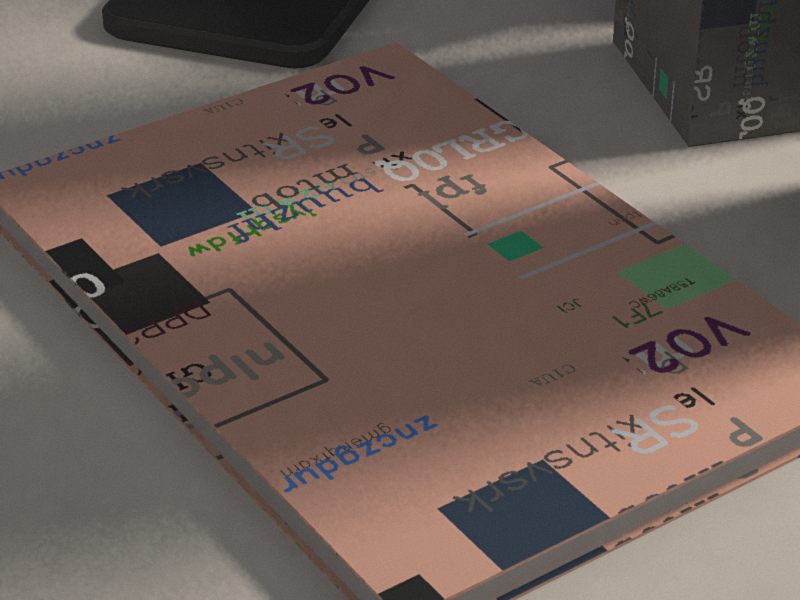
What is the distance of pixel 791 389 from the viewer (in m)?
0.491

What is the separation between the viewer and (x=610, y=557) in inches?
18.06

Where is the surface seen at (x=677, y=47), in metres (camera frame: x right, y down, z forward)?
(0.082, -0.074, 0.598)

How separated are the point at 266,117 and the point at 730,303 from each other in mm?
155

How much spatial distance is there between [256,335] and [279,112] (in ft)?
0.360

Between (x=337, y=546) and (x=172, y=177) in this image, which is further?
(x=172, y=177)

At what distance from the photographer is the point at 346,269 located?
0.532 meters

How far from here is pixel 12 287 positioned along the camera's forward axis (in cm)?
54.4

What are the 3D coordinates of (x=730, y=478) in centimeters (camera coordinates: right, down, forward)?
(7.8, 4.2, 47.8)

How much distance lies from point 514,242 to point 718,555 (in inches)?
4.65

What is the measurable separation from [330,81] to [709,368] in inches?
6.75

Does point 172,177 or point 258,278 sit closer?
point 258,278

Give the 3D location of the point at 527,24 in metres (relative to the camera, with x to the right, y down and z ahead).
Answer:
(0.042, -0.090, 0.665)

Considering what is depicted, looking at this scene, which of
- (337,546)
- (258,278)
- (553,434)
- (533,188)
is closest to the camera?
(337,546)

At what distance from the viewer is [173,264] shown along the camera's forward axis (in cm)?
53.4

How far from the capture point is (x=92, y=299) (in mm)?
521

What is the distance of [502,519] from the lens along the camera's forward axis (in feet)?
1.485

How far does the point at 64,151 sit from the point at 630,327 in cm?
17.5

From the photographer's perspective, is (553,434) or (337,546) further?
(553,434)

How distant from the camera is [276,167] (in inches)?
22.55

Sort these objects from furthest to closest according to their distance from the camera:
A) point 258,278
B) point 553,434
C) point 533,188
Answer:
point 533,188
point 258,278
point 553,434

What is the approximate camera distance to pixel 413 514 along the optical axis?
454 mm

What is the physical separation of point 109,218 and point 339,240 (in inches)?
2.50
